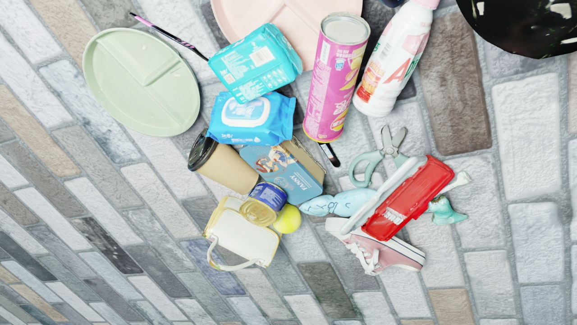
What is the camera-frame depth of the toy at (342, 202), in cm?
83.7
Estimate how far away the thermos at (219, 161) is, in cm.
83.2
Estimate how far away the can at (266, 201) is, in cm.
84.9
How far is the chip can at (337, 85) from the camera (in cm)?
63.9
